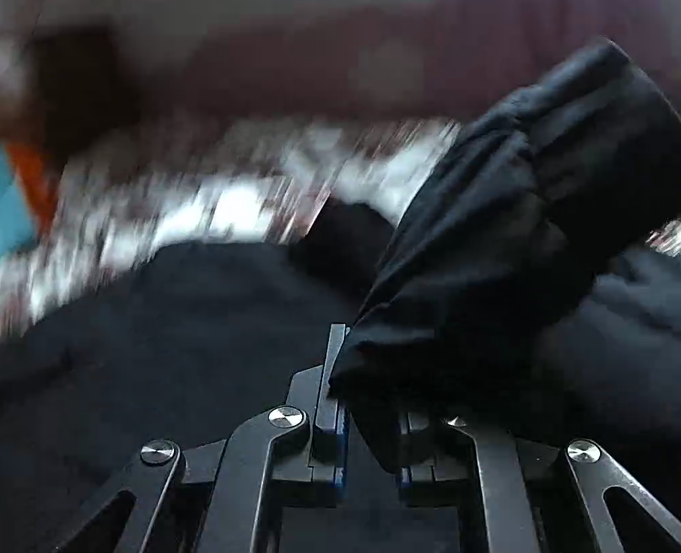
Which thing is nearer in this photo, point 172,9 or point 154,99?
point 172,9

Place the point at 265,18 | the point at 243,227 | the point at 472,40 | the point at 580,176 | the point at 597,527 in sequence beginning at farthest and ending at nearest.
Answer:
the point at 265,18
the point at 472,40
the point at 243,227
the point at 580,176
the point at 597,527

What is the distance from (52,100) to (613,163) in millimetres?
1333

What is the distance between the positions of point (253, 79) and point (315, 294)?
3.531 ft

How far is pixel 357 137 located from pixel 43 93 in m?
0.925

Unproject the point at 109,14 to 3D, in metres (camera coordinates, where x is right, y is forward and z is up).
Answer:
(-0.838, 1.080, 0.889)

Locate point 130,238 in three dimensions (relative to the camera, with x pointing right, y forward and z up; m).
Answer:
(-0.377, 0.676, 0.059)

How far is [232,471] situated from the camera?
0.215 feet

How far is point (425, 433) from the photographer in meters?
0.078

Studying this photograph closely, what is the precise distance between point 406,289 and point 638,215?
5.2cm

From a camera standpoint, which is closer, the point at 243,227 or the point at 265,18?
the point at 243,227

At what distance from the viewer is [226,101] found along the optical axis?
1.261 metres

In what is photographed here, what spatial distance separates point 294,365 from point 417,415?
8.73 inches

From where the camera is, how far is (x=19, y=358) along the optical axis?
0.975 feet

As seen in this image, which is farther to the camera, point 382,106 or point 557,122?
point 382,106

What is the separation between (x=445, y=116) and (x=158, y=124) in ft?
3.004

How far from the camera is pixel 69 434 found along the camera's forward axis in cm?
24.3

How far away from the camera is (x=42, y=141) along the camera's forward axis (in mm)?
906

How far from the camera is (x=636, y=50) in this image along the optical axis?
2.451 feet

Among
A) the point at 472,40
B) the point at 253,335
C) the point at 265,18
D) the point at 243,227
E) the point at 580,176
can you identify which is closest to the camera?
the point at 580,176

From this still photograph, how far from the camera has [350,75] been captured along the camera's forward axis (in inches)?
43.74

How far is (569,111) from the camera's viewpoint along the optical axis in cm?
7.4

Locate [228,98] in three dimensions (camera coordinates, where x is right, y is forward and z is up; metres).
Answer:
(-0.381, 1.257, 0.582)
